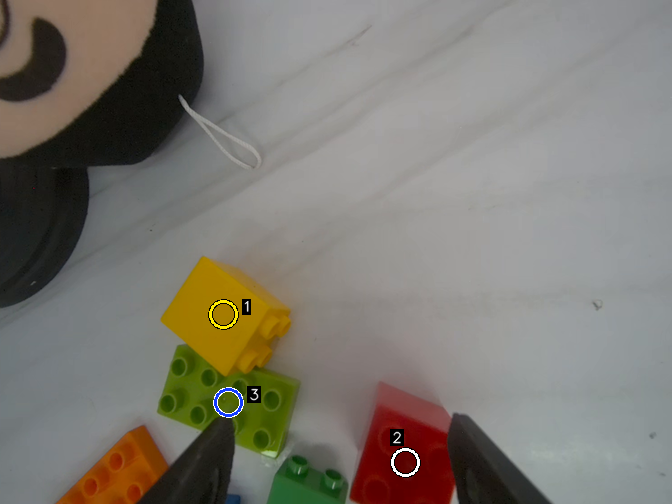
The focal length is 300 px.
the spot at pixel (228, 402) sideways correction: 2.1 in left.
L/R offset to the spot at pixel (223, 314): 1.9 in left.
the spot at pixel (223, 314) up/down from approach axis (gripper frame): 0.5 in up.
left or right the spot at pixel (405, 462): Right.
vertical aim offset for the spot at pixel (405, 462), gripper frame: 0.5 in down.
